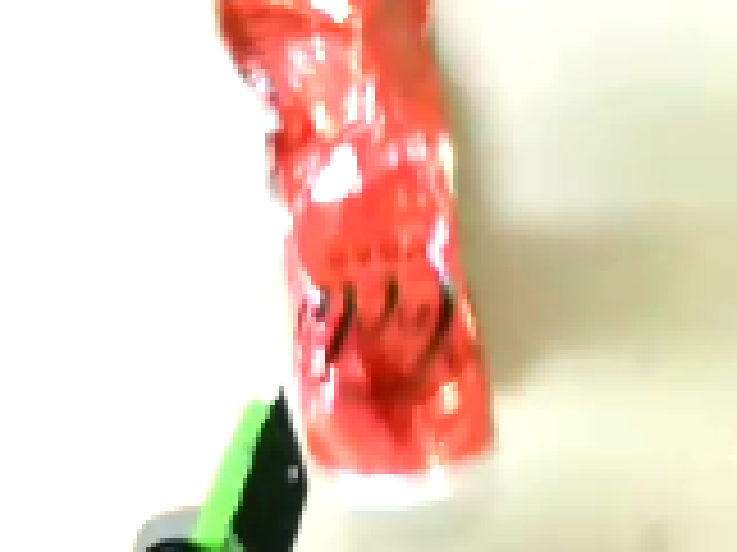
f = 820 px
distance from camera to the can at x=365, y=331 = 7.5 inches.
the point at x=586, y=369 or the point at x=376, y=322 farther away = The point at x=586, y=369.
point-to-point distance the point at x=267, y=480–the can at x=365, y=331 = 2.6 inches.
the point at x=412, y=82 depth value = 7.0 inches.
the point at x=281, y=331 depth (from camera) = 9.7 inches.
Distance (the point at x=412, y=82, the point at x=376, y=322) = 2.2 inches.
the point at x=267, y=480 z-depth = 5.1 inches.
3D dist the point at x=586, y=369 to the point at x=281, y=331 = 3.5 inches.
